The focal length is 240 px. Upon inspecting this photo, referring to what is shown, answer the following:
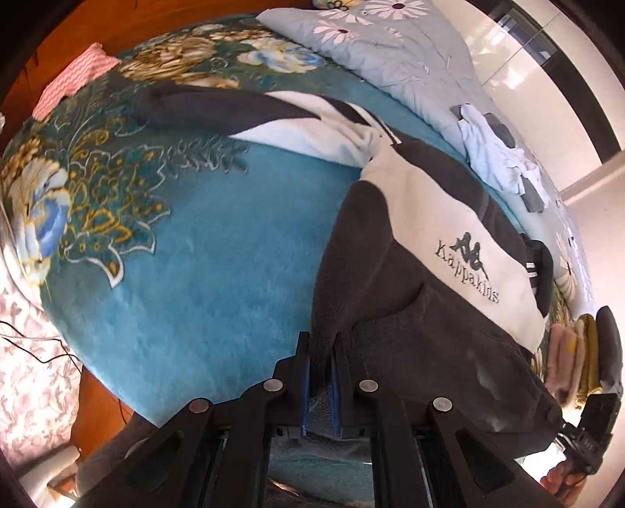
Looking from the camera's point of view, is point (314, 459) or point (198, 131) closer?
point (314, 459)

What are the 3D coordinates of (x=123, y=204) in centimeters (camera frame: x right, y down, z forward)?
(-18.6, -6.8, 17.0)

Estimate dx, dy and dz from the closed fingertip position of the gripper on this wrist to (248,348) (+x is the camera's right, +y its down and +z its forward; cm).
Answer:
(-5.3, 2.4, 5.0)

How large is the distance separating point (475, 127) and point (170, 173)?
56.8 cm

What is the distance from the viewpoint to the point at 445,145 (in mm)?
403

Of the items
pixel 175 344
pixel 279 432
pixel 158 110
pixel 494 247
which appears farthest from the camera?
pixel 494 247

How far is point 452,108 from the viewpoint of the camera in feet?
1.37

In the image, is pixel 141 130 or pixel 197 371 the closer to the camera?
pixel 197 371

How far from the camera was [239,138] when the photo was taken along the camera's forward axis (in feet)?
0.77

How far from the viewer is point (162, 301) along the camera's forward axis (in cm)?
16.5

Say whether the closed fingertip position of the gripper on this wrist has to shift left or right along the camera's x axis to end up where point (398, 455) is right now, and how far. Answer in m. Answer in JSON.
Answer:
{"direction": "right", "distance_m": 0.020}

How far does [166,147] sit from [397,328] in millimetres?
291

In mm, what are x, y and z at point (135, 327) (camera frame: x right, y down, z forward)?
(-146, 43, 151)

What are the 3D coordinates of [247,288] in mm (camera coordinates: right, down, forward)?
(-57, 12, 194)

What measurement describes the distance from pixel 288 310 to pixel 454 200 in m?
0.21

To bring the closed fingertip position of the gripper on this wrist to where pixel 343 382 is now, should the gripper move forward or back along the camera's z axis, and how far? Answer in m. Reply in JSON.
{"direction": "back", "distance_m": 0.056}

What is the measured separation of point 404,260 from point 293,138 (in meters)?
0.17

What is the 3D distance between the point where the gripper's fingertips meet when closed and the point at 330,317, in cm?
2.0

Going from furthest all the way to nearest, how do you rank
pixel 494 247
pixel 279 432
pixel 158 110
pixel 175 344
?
pixel 494 247
pixel 158 110
pixel 175 344
pixel 279 432

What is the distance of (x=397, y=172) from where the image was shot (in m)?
0.20

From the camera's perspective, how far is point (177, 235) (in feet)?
0.60

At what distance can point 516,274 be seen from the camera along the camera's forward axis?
256 millimetres

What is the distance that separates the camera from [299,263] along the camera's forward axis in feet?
0.71

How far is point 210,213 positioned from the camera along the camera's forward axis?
20.2 cm

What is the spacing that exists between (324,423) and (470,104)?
0.73 m

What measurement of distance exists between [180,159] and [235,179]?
0.07 meters

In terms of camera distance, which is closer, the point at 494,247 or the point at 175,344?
the point at 175,344
